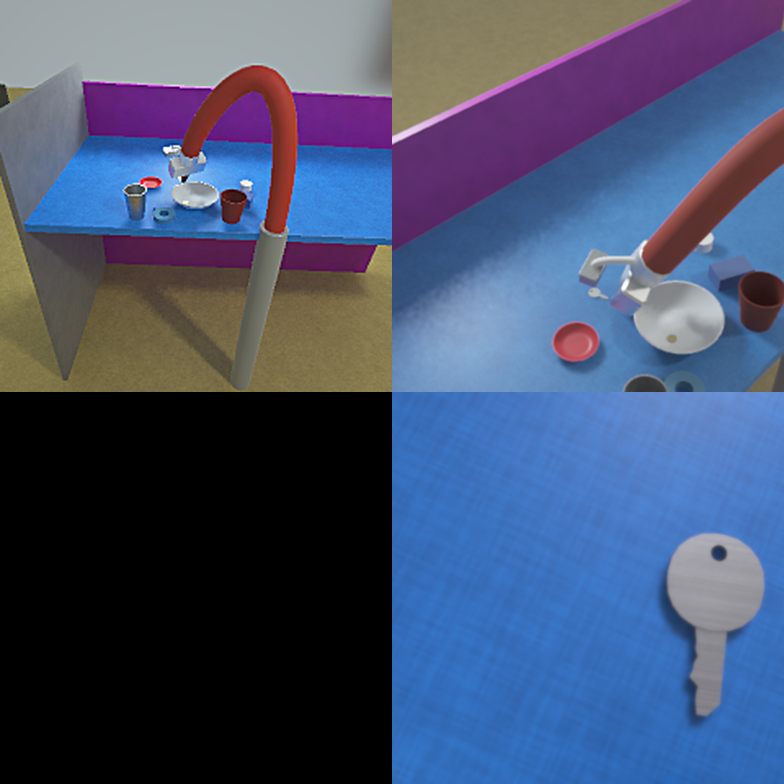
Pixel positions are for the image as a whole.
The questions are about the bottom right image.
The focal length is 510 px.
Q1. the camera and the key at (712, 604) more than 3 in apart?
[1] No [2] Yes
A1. 2

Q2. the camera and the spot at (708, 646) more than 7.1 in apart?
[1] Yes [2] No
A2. 2

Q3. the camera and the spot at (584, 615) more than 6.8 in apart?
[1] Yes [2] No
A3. 2

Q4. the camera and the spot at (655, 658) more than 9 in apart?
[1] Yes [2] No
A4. 2

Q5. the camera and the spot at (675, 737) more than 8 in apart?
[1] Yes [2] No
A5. 2

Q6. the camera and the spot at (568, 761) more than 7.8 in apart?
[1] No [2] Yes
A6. 1

